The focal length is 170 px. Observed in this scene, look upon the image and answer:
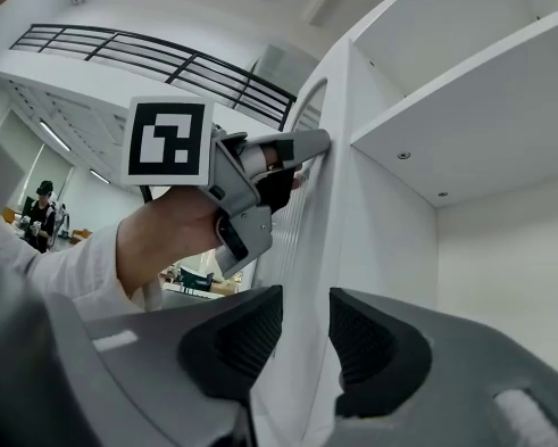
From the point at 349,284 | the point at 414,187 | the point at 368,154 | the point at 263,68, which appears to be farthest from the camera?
the point at 263,68

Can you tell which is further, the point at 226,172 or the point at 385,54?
the point at 385,54

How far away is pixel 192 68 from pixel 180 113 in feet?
8.617

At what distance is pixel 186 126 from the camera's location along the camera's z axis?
97 millimetres

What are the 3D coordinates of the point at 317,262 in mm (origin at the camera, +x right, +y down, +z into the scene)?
(33, 34, 146)

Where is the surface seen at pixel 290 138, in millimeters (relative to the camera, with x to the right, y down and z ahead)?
(9, -78, 146)

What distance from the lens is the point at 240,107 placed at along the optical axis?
1.856 meters

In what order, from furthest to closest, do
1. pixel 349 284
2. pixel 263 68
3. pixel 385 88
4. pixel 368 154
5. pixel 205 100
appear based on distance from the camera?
1. pixel 263 68
2. pixel 385 88
3. pixel 368 154
4. pixel 349 284
5. pixel 205 100

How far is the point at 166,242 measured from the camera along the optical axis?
0.145 meters

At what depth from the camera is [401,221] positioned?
182 millimetres

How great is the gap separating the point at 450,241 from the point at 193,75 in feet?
8.919

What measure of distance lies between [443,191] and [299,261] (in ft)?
0.780

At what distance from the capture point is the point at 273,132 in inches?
67.80

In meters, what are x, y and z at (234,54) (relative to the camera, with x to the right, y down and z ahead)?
(-0.869, -2.795, 2.108)

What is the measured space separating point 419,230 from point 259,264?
28.5 centimetres

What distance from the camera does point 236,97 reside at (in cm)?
184.4

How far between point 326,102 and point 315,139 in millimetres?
127

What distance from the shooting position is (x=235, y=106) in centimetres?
183.7

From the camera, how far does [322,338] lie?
0.392 feet

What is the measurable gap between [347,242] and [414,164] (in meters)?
0.133

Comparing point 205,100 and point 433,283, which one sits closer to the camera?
point 205,100

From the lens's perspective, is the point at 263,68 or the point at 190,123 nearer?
the point at 190,123

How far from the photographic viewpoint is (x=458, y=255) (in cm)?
18.9
